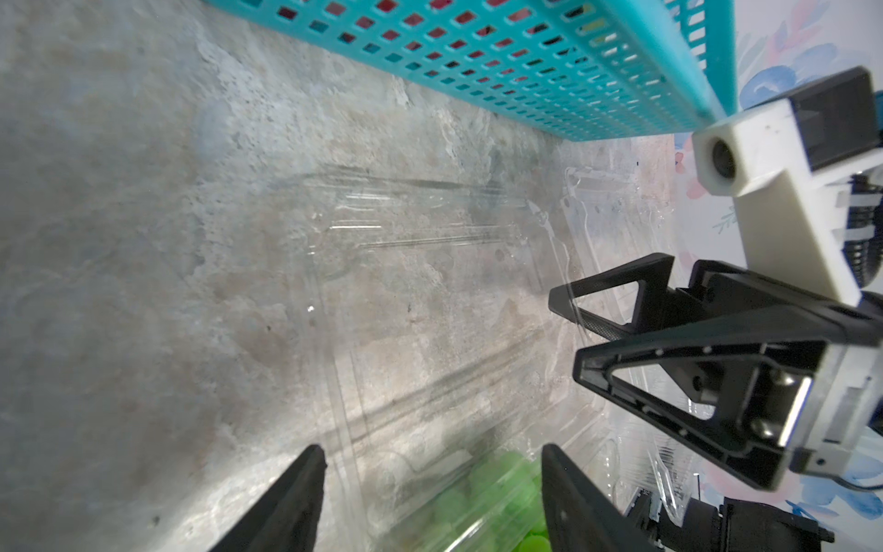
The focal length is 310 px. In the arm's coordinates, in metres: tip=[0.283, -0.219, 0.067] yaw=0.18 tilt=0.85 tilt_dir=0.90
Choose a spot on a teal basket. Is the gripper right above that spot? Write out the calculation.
Teal basket: at (587, 70)
Going straight down, the gripper lands at: (354, 409)
Error right in the picture ≈ 0.068 m
Error up in the picture ≈ 0.136 m
Picture right, in the arm's axes = (cos(yaw), sin(yaw)) = (cos(0.18), sin(0.18)) = (0.984, 0.179)
Picture up, in the arm's axes = (-sin(yaw), cos(yaw)) = (-0.179, 0.984)
Move = error right × picture right + error up × picture up = 0.068 × (0.984, 0.179) + 0.136 × (-0.179, 0.984) = (0.043, 0.146) m
Goal = tip + move = (0.283, -0.219) + (0.043, 0.146) = (0.326, -0.073) m
Length of the move = √(0.043² + 0.146²) = 0.152 m
Lined up (within 0.02 m)? 0.152 ≥ 0.02, so no
